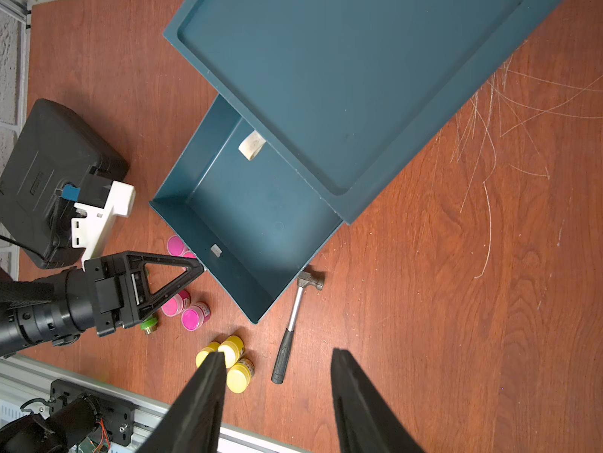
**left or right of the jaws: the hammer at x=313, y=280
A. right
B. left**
A. right

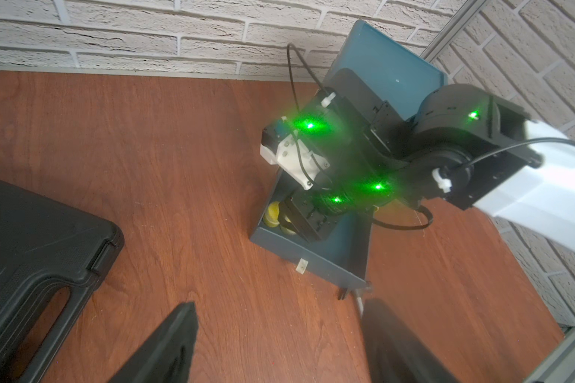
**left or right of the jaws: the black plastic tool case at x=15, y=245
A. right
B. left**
B. left

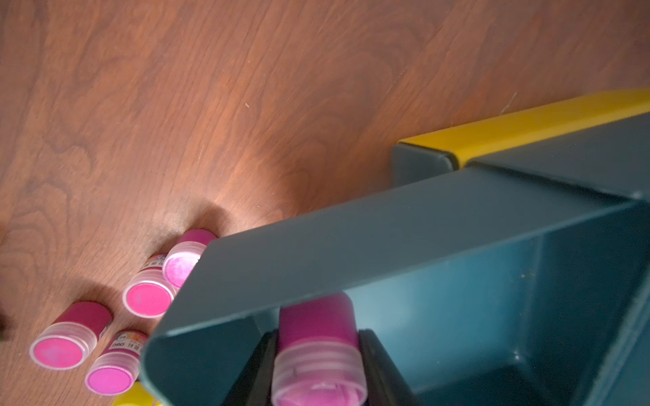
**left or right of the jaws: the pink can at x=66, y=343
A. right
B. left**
B. left

